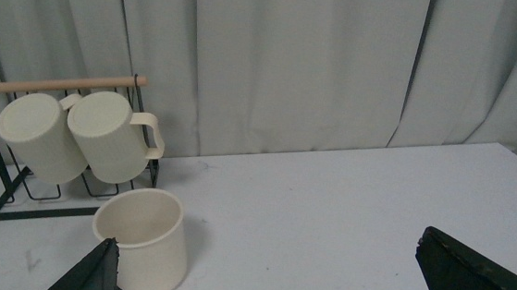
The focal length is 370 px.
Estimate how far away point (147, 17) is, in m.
0.48
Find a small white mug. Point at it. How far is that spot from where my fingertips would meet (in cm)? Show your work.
Where the fingertips would meet: at (252, 240), depth ≈ 10.0 cm
Small white mug: at (104, 126), depth ≈ 41.8 cm
Forward = object depth - fingertip depth = 41.8 - 10.0 = 31.8 cm
Right of the fingertips ≈ -14.2 cm
Down from the fingertips ≈ -5.9 cm
Distance = √(forward² + right² + down²) = √(31.8² + (-14.2)² + (-5.9)²) = 35.3 cm
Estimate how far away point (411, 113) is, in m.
0.60
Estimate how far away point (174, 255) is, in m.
0.38
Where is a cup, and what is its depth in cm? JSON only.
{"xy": [143, 217], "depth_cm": 43.9}
